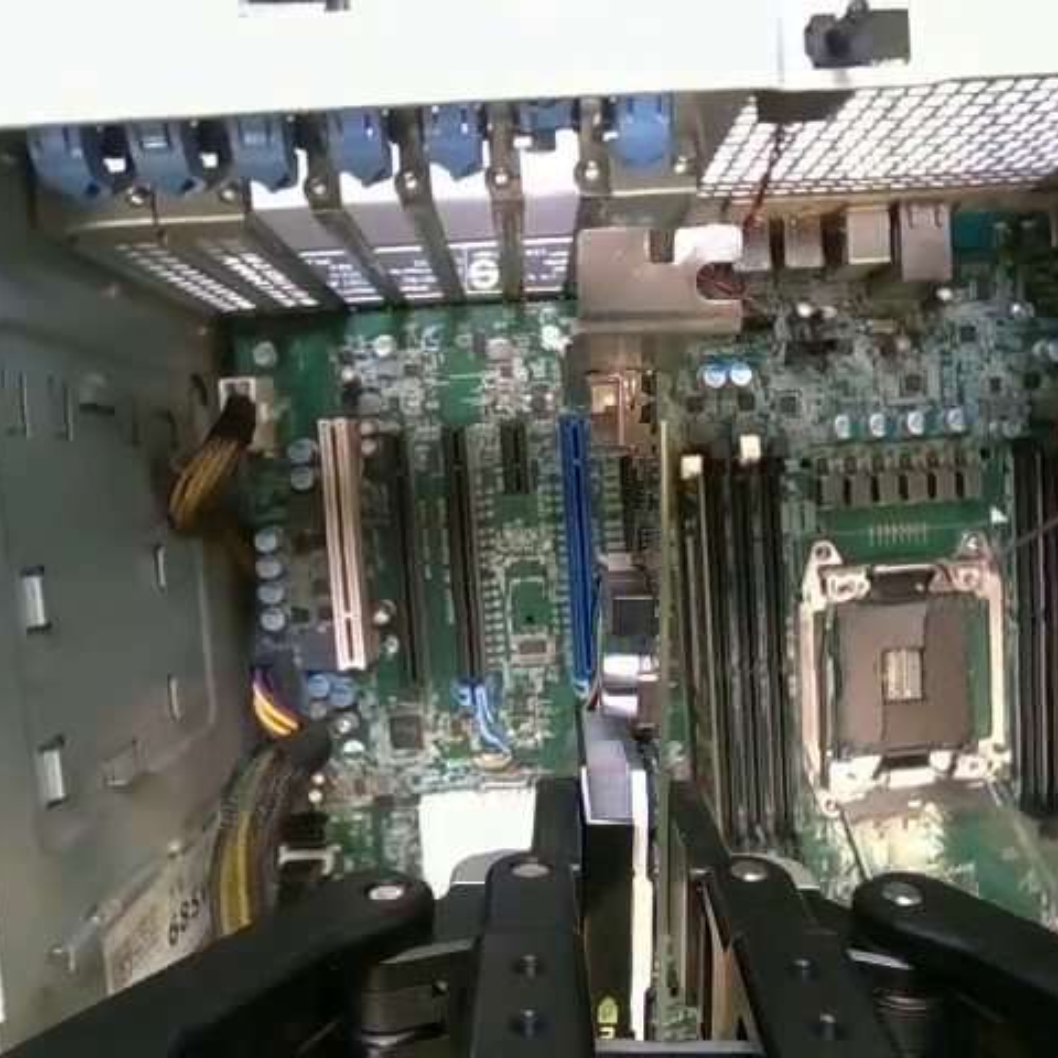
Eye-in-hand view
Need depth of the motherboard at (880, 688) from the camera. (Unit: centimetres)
31.4 centimetres
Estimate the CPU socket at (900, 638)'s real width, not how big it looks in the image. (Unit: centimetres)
7.5 centimetres
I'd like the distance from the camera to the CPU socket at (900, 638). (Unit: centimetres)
31.3 centimetres
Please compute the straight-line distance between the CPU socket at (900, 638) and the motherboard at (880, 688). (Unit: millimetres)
20 millimetres
